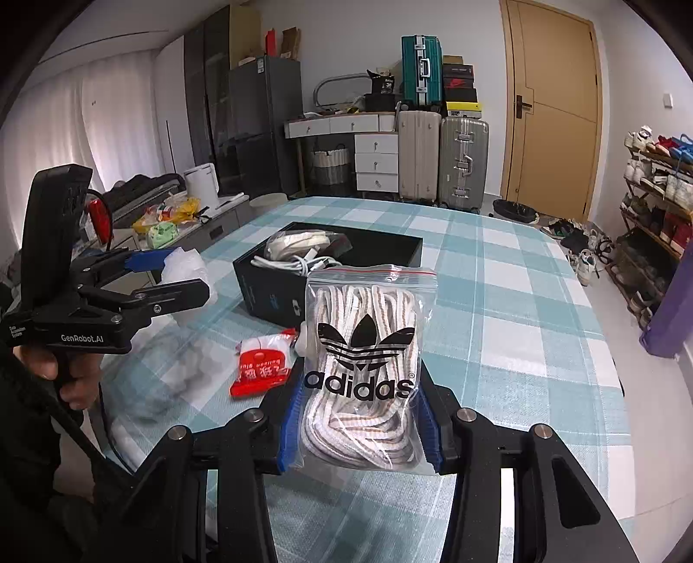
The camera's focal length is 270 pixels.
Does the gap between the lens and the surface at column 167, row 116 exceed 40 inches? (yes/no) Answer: Yes
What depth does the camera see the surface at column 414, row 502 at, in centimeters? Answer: ~14.0 centimeters
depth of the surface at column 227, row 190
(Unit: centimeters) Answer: ~252.0 centimeters
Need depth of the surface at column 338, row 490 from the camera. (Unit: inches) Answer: ~5.9 inches
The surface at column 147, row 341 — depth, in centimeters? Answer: ~26.5 centimeters
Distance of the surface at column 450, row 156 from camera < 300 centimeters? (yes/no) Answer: Yes
